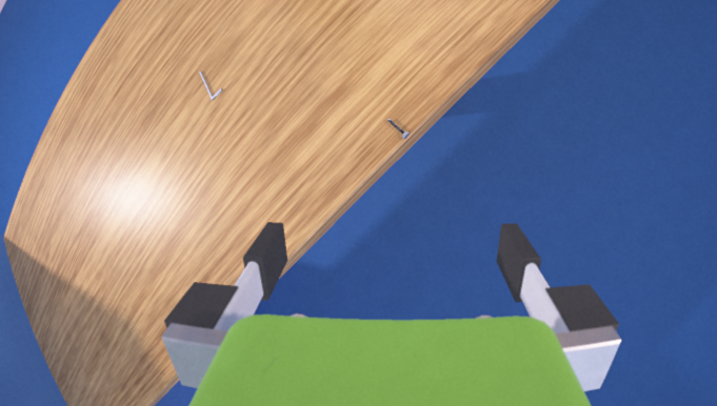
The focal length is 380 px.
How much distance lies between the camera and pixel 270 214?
0.386 metres

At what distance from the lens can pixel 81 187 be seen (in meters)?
0.511

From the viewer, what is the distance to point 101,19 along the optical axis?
1.644 meters

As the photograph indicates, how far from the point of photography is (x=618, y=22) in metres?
0.855

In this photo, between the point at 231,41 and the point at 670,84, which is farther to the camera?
the point at 670,84

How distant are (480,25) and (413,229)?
2.494 ft

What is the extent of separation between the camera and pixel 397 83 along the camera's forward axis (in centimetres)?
34.7

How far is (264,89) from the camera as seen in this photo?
15.56 inches

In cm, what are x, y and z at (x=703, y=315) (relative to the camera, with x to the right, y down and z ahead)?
(97.6, 34.1, 74.6)

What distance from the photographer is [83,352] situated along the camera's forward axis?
50.8cm

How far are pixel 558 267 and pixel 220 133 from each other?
34.70 inches

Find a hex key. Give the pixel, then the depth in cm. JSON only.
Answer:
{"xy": [208, 89], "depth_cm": 41.9}

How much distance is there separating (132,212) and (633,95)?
118.1 centimetres

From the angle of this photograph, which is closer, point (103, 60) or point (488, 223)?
point (103, 60)

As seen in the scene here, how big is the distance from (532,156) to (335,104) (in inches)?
29.65

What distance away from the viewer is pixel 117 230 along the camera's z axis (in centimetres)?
47.2

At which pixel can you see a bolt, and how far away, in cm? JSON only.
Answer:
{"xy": [395, 125], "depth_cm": 34.1}

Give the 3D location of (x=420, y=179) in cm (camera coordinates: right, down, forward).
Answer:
(17.0, -6.5, 104.1)

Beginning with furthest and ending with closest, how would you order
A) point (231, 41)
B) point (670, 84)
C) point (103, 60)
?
point (670, 84), point (103, 60), point (231, 41)
